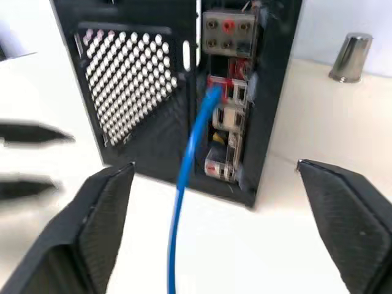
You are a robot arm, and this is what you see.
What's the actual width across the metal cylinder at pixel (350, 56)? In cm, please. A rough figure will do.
Approximately 5 centimetres.

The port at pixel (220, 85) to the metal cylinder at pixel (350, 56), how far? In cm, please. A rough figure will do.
Estimated: 39 centimetres.

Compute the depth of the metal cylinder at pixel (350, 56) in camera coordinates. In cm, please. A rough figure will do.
Roughly 44 centimetres.

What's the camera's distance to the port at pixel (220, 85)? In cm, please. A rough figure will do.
Around 19 centimetres.

